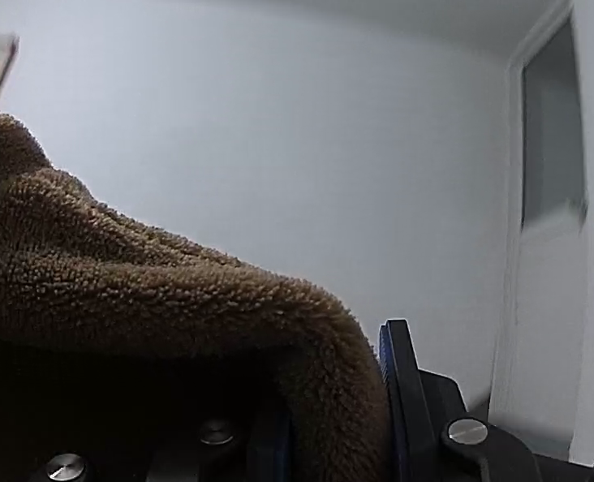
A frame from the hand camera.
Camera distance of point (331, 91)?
Roughly 240 cm.
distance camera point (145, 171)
Roughly 222 cm.
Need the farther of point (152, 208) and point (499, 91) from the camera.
Point (499, 91).
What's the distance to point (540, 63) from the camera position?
Roughly 227 cm.
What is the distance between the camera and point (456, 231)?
Roughly 230 cm.
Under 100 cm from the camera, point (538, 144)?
No.
